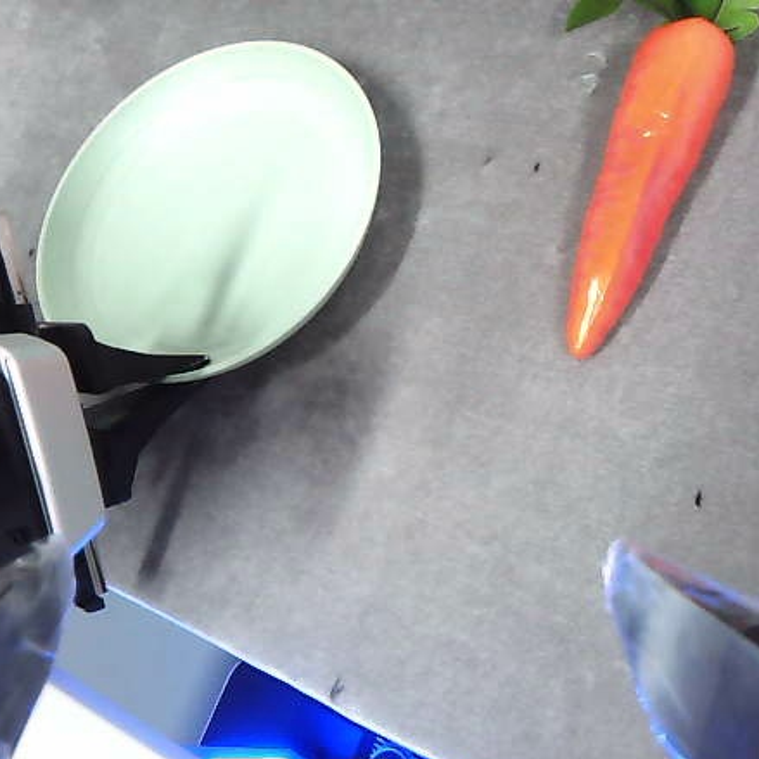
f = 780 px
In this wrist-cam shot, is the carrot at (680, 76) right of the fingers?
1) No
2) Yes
2) Yes
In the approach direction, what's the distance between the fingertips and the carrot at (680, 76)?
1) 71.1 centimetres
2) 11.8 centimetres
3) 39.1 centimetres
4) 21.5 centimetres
4) 21.5 centimetres
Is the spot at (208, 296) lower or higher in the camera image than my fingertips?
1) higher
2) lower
1) higher
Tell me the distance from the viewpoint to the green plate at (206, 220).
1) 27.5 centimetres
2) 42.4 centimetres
2) 42.4 centimetres
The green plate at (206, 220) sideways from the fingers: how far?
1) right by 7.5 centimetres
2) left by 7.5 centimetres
2) left by 7.5 centimetres
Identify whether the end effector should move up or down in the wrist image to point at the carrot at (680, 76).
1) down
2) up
2) up
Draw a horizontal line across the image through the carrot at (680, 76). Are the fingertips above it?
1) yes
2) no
2) no
